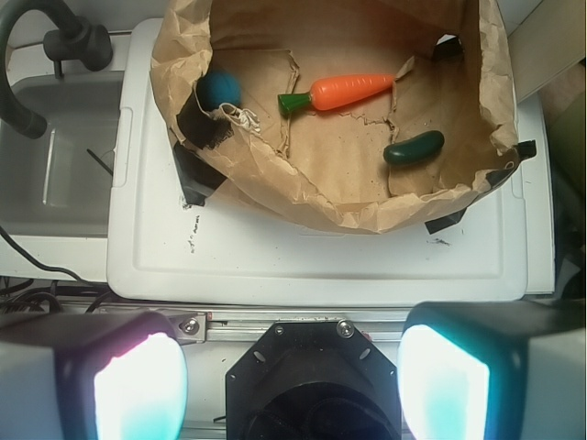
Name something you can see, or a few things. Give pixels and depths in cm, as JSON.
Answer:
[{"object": "pickle", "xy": [415, 148], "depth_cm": 25.8}, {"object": "white lid", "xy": [303, 257], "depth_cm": 27.6}, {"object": "grey sink", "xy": [55, 175], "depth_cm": 34.7}]

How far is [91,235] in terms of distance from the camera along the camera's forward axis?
289 mm

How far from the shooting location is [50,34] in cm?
27.6

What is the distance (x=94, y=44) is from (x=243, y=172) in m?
0.25

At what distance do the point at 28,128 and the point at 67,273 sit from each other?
138 mm

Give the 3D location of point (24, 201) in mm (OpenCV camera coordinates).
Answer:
(-294, -27, 327)

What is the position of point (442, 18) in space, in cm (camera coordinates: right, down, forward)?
(13.0, -16.4, 22.5)

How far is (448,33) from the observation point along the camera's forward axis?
24.1 cm

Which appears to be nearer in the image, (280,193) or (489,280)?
(280,193)

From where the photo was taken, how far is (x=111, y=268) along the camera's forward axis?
0.28 meters

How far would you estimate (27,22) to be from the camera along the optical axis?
0.29 m

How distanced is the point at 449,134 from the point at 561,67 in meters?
0.11

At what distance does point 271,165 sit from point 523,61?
0.981 ft

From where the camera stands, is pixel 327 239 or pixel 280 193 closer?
pixel 280 193

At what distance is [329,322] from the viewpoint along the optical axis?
0.26 m

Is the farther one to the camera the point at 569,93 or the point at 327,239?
the point at 569,93

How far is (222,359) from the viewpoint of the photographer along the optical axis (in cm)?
27.7

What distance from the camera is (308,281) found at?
274 mm
